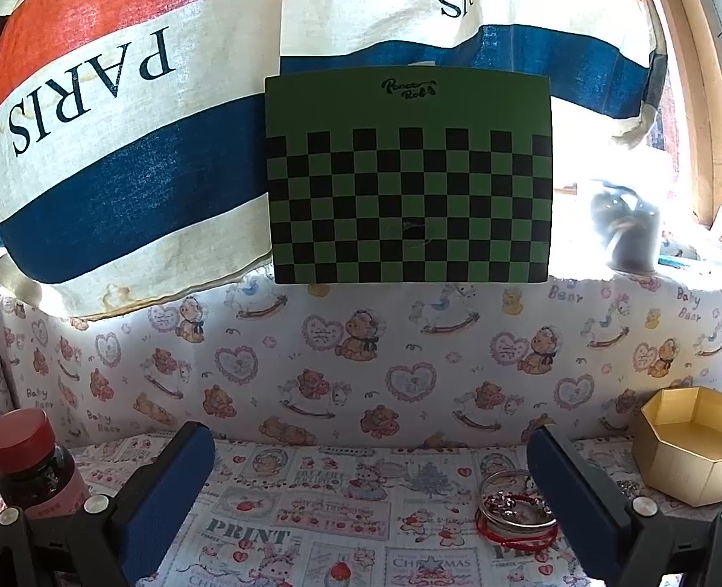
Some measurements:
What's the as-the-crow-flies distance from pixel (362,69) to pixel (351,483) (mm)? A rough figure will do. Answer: 263 millimetres.
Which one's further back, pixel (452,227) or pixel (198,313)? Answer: Pixel (198,313).
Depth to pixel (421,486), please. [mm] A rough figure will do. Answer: 228 millimetres.
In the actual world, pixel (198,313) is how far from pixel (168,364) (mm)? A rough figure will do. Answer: 60 millimetres.
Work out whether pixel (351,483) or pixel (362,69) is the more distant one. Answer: Pixel (351,483).
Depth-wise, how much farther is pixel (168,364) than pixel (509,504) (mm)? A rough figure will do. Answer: 75 millimetres.
